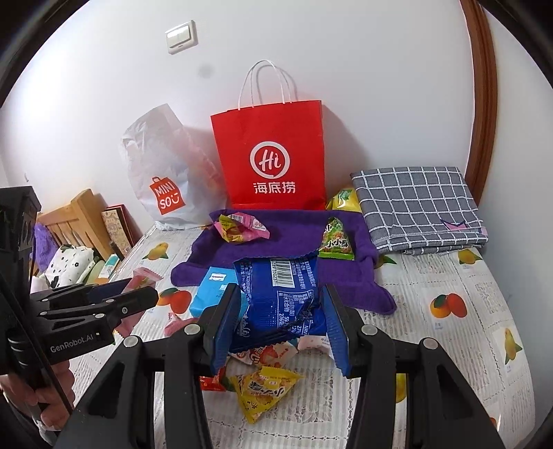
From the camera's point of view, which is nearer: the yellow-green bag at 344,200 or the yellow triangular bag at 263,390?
the yellow triangular bag
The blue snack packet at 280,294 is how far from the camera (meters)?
0.11 meters
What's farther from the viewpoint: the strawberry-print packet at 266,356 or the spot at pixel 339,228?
the spot at pixel 339,228
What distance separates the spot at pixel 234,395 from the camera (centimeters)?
21 centimeters
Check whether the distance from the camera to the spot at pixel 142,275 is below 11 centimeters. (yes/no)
no
